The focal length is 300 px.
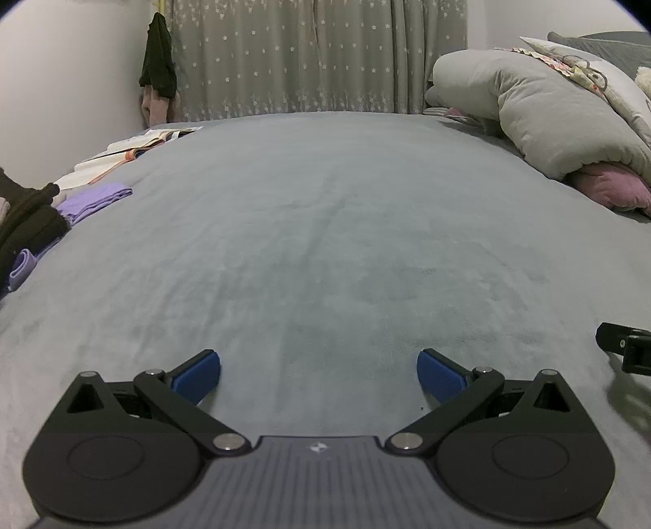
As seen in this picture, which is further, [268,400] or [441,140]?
[441,140]

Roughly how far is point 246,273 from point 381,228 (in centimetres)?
12.1

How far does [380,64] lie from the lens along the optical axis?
5.705 ft

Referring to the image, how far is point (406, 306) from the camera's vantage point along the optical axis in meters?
0.173

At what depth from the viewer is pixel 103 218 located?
33.3 centimetres

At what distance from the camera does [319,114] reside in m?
1.113

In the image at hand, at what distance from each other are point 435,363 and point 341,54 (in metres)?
2.301

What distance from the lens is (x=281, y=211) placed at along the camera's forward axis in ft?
0.950

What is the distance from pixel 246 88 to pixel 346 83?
2.459 ft

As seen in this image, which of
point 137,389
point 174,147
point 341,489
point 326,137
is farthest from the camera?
point 174,147

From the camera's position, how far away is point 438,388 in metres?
0.112

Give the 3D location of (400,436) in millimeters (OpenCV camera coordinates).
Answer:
(19, 35, 61)

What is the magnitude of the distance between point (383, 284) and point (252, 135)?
69.7 cm

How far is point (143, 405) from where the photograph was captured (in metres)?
0.081

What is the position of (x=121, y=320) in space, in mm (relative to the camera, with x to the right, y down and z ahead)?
(-131, 26, 170)

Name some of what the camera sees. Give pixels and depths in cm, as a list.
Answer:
- star-printed curtain [309,57]: 173.9 cm
- grey bed cover [326,228]: 25.6 cm

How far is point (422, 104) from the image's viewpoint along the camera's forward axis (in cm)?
186.5

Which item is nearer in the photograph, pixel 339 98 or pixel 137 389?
pixel 137 389
